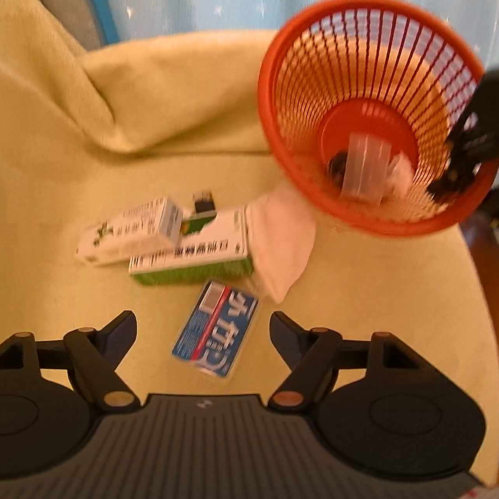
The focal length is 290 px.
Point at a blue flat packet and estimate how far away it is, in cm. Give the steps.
Location: (217, 329)
Edges: (197, 368), (236, 290)
Apparent size = √((236 − 197)² + (368 − 290)²) = 87 px
True size ≈ 7.2 cm
Distance from the camera = focal length × true size / apparent size = 290 × 7.2 / 87 = 24.0 cm
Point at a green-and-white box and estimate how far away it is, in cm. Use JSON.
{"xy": [188, 257], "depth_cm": 25.1}
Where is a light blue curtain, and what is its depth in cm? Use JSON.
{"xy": [172, 15], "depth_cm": 33.2}
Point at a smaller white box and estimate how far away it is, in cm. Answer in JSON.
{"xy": [130, 229], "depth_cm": 25.5}
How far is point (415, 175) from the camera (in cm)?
28.0
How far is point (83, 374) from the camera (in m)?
0.069
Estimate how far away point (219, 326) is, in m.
0.230
